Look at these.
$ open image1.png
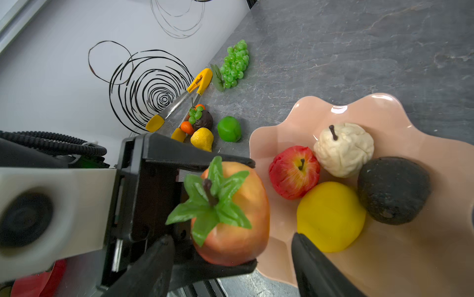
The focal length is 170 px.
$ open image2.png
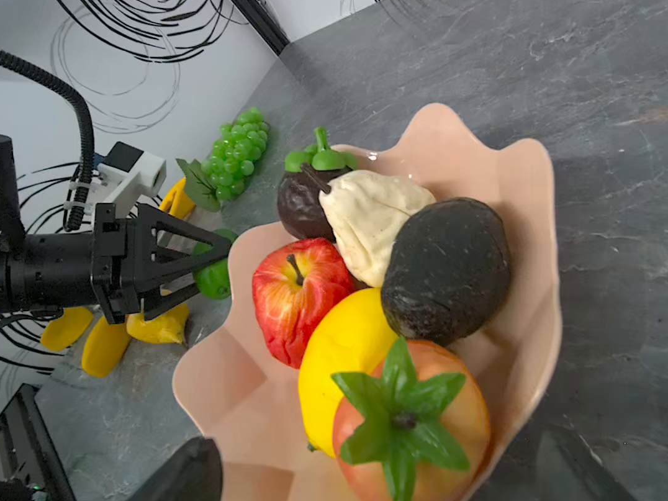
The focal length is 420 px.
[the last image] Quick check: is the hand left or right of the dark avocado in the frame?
left
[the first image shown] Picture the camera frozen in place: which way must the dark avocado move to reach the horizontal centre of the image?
left
